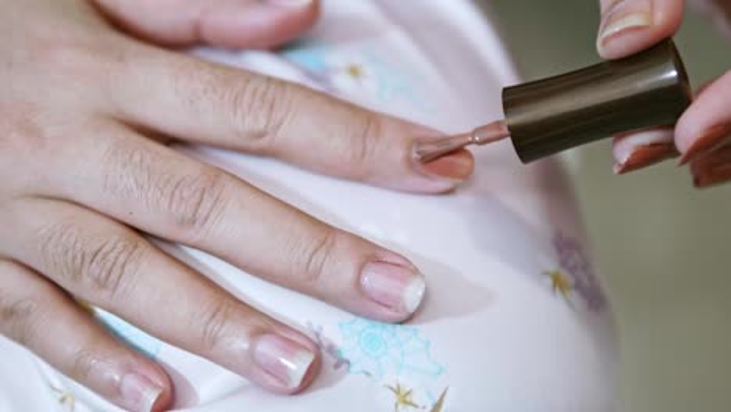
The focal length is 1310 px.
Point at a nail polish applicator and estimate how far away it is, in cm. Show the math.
Pixel: (583, 105)
Edges: (414, 155), (686, 77)
Apparent size = sqrt((686 - 414)**2 + (155 - 77)**2) = 283 px
Physical size ~ 5.8 cm
Distance = focal length * physical size / apparent size = 1310 * 5.8 / 283 = 26.8 cm
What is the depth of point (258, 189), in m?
0.298
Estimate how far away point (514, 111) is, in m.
0.271
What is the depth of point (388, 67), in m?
0.322
